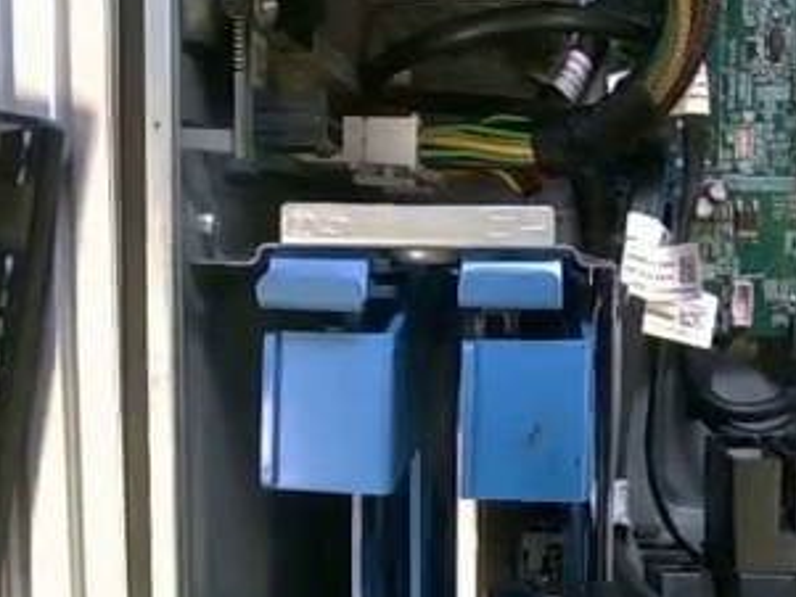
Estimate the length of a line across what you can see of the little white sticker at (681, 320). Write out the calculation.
Actual size ≈ 1.8 cm
Opposite edges: (643, 320), (715, 320)
Size in the image = 715 − 643 = 72 px
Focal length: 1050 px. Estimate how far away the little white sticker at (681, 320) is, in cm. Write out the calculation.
Distance from the camera = focal length × actual size / size in the image = 1050 × 1.8 / 72 = 26.2 cm
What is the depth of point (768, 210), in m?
0.301
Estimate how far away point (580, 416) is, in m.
0.168
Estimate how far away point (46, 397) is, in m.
0.340
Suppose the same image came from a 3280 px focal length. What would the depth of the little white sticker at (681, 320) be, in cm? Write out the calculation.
Distance from the camera = focal length × actual size / size in the image = 3280 × 1.8 / 72 = 82.0 cm
